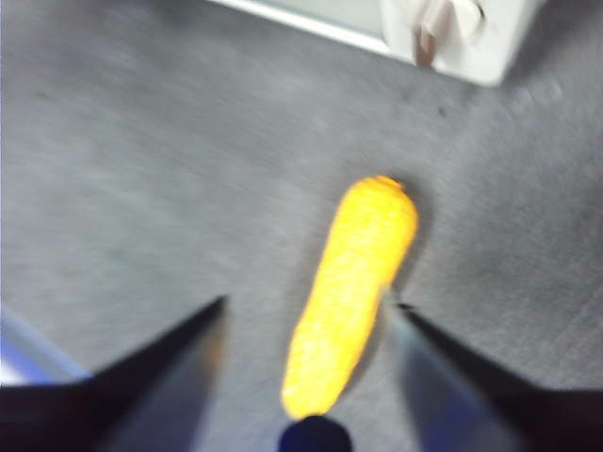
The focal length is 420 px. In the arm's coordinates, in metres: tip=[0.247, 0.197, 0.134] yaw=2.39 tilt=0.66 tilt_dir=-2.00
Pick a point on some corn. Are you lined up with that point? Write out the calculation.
Corn: pixel (350, 293)
Spot straight below the gripper: (348, 316)
Gap right in the image ≈ 0.002 m
Gap up in the image ≈ 0.013 m
Image right, in the arm's axes = (cos(yaw), sin(yaw)) = (cos(2.39), sin(2.39)) = (-0.731, 0.683)
Image up, in the arm's axes = (-sin(yaw), cos(yaw)) = (-0.683, -0.731)
Move = gap right × image right + gap up × image up = 0.002 × (-0.731, 0.683) + 0.013 × (-0.683, -0.731) = (-0.010, -0.008) m
Goal = tip + move = (0.247, 0.197) + (-0.010, -0.008) = (0.237, 0.189) m
Length of the move = √((-0.010)² + (-0.008)²) = 0.013 m
Lined up (within 0.02 m)? 0.013 < 0.02, so yes
